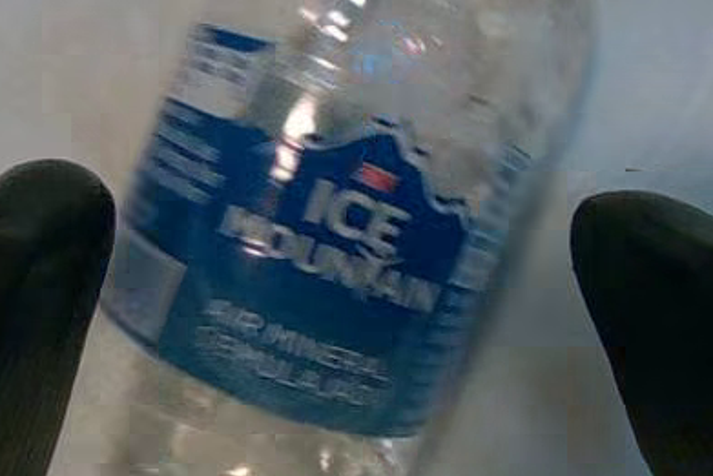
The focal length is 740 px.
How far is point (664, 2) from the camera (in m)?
0.128
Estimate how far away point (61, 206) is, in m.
0.087
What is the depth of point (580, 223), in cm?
10.1
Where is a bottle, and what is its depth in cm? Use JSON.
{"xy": [367, 106], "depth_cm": 10.4}
